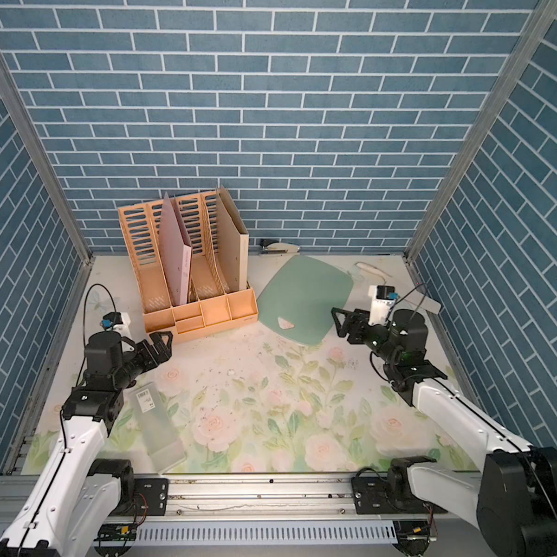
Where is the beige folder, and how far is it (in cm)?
(233, 255), 97.4 cm
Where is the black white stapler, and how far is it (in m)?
(283, 249), 1.237 m
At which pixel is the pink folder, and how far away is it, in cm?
(177, 268), 92.2 cm
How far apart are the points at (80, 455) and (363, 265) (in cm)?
102.2
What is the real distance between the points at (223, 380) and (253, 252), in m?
0.516
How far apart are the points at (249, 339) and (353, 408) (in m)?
0.334
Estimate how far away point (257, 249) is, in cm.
125.6
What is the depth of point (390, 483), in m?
0.687
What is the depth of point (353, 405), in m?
0.897
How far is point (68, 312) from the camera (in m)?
1.132
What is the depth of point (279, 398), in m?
0.902
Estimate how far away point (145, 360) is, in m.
0.722
